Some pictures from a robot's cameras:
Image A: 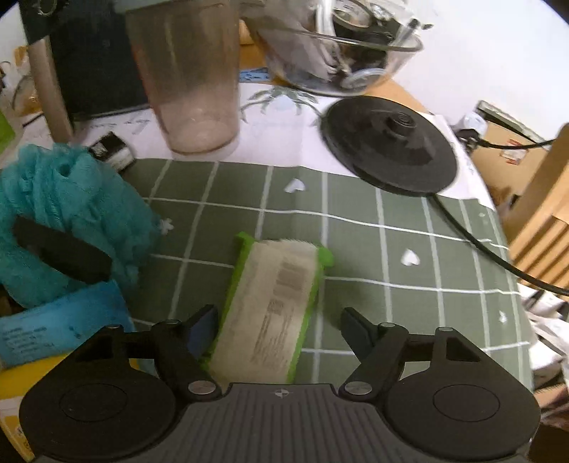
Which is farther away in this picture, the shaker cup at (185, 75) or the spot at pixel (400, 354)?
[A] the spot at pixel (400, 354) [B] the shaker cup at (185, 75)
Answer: B
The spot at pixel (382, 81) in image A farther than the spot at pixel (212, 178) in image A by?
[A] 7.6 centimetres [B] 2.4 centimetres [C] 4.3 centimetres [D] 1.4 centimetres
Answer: C
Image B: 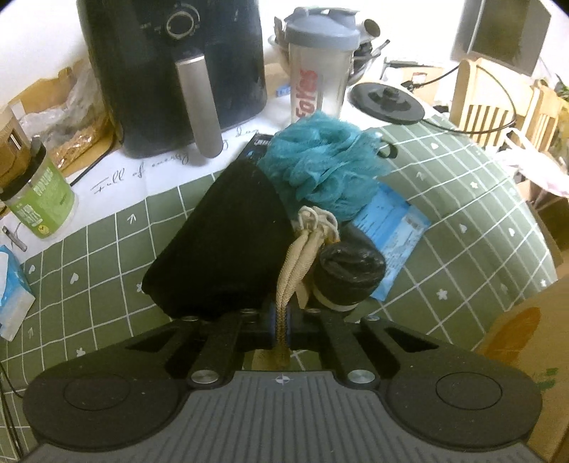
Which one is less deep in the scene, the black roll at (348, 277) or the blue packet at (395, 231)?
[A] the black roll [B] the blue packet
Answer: A
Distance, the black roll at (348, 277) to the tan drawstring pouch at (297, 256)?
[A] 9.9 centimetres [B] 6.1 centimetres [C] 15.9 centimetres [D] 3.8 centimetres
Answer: D
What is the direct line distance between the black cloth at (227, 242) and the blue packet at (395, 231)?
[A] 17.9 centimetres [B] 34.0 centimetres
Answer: A
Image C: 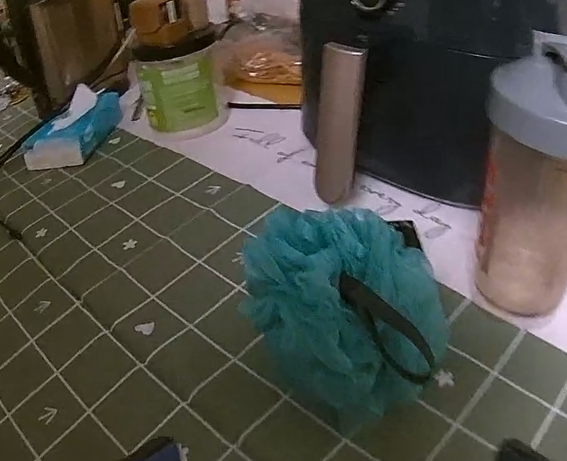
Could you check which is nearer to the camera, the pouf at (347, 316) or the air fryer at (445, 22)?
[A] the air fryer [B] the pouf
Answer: B
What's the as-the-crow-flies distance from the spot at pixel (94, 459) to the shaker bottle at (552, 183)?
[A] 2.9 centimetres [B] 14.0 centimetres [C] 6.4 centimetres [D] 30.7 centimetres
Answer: D
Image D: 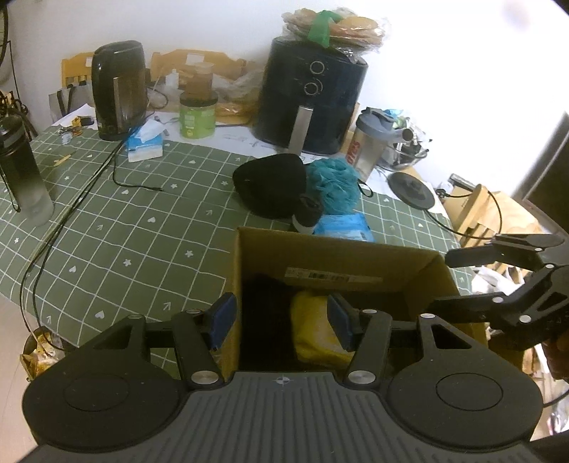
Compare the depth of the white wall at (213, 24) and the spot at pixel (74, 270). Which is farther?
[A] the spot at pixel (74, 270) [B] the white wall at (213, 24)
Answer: B
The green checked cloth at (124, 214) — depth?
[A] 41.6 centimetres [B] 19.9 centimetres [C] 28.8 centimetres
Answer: A
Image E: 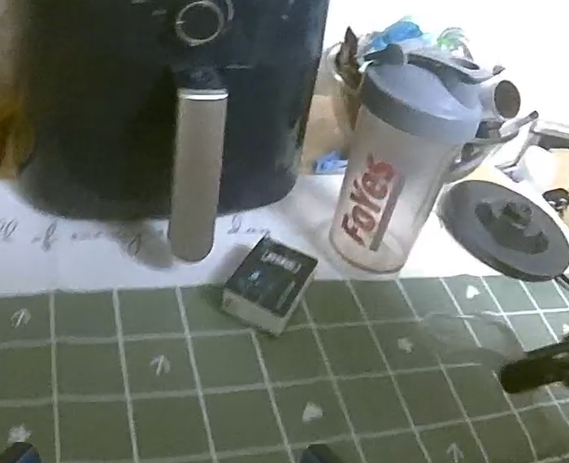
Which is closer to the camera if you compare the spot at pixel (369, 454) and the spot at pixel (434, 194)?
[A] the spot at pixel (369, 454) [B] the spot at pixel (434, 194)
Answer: A
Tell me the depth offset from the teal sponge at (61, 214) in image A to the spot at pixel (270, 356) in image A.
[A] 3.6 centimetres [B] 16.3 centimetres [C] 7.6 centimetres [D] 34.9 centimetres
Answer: A
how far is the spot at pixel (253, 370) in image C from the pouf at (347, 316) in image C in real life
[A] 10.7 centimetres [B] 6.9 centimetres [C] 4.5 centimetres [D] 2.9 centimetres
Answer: A
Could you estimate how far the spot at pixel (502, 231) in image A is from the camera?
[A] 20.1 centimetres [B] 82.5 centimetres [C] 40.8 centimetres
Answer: A
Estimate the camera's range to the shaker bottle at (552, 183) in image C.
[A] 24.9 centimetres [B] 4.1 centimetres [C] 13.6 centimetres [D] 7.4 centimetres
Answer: A
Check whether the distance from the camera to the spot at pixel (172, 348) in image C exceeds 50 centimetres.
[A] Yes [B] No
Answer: B
